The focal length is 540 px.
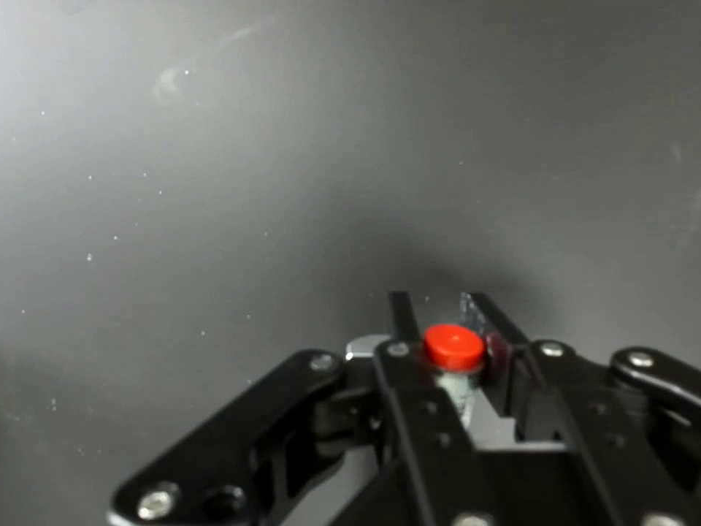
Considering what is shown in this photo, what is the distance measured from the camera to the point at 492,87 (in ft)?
0.658

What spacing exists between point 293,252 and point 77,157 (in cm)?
9.0

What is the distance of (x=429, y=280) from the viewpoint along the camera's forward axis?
20.3 cm

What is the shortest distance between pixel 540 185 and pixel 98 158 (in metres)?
0.168

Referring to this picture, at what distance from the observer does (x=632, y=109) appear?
200 mm

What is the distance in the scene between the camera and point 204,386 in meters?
0.206

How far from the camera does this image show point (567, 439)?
0.312 ft

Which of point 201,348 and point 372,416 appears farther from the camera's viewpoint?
point 201,348

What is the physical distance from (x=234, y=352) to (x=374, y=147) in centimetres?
9.5

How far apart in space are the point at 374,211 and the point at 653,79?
114 mm

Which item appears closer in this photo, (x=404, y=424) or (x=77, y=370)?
(x=404, y=424)

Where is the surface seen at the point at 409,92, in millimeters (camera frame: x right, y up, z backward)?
(22, 64, -201)

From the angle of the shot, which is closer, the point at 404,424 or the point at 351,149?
the point at 404,424

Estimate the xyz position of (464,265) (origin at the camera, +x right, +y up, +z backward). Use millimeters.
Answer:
(43, -1, -203)

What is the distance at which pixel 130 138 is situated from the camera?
8.01 inches

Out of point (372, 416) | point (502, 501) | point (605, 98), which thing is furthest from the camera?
point (605, 98)

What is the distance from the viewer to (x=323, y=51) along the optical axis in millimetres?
201

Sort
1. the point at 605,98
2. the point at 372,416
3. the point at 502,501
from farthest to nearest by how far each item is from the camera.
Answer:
the point at 605,98
the point at 372,416
the point at 502,501

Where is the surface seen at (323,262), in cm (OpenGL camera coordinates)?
(-1.0, 0.0, -20.4)

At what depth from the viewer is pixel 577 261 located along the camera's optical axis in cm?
20.2

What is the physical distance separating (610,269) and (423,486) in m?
0.156

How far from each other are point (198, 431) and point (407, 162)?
0.134 meters

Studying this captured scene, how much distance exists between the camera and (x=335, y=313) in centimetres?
20.4
